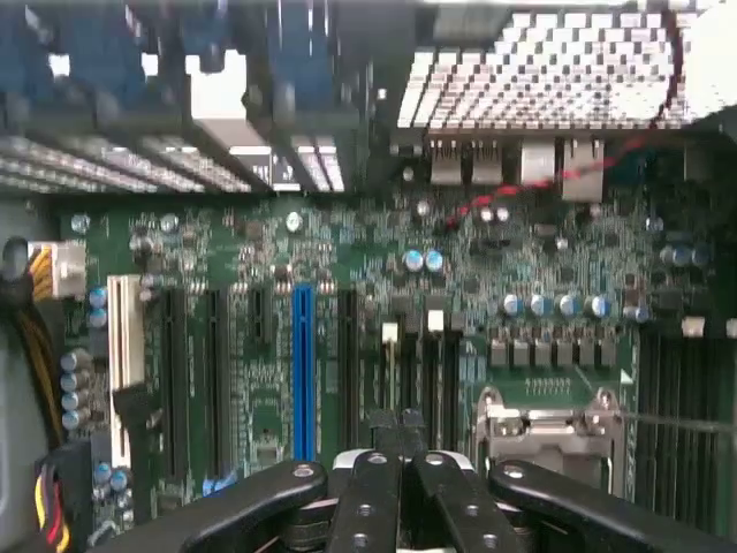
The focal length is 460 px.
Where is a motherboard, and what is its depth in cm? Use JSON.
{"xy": [272, 319], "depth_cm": 21.1}
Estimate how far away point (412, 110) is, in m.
0.15
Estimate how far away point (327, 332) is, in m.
0.21
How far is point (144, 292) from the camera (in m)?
0.20
